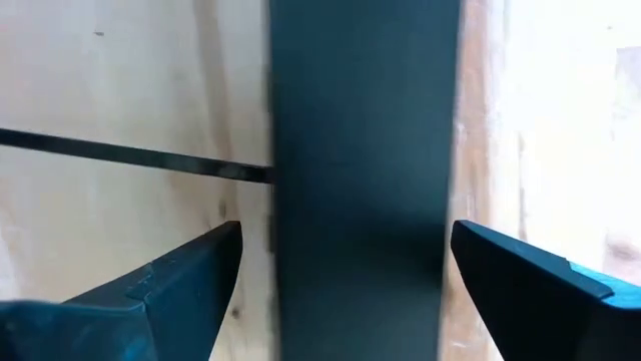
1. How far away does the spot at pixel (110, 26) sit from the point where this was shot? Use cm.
Close to 11.8 cm.
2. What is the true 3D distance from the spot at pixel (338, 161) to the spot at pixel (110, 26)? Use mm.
They're about 98 mm apart.
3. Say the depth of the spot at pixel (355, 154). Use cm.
Maybe 11.5 cm.
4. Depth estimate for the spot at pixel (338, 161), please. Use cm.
Roughly 11.5 cm from the viewpoint.
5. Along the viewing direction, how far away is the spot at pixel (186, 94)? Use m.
Approximately 0.125 m.
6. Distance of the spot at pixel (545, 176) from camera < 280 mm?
yes
